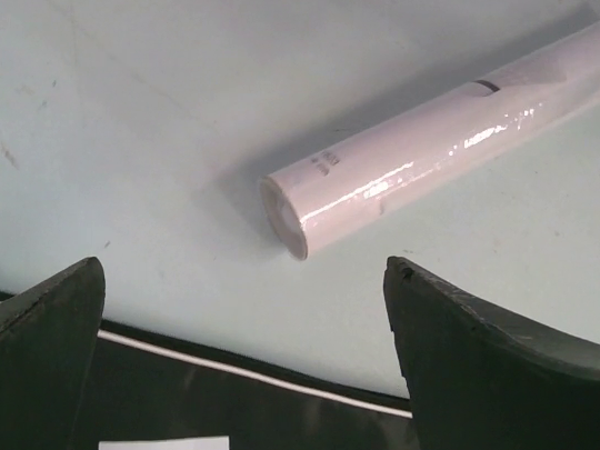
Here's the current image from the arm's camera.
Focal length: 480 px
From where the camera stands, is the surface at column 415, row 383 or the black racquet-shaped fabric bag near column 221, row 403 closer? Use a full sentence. Looking at the surface at column 415, row 383 and the black racquet-shaped fabric bag near column 221, row 403, what sits nearer the lens is the surface at column 415, row 383.
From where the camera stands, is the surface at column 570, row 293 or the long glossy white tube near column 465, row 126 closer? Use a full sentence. Looking at the surface at column 570, row 293 and the long glossy white tube near column 465, row 126, what sits nearer the lens is the long glossy white tube near column 465, row 126.
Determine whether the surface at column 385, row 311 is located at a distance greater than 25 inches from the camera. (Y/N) N
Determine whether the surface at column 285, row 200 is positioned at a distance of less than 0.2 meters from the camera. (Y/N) N
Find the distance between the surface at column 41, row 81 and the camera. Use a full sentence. The surface at column 41, row 81 is at a depth of 352 millimeters.
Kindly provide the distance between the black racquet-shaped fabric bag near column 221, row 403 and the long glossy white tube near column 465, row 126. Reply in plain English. Straight-line distance, the black racquet-shaped fabric bag near column 221, row 403 to the long glossy white tube near column 465, row 126: 258 millimeters.
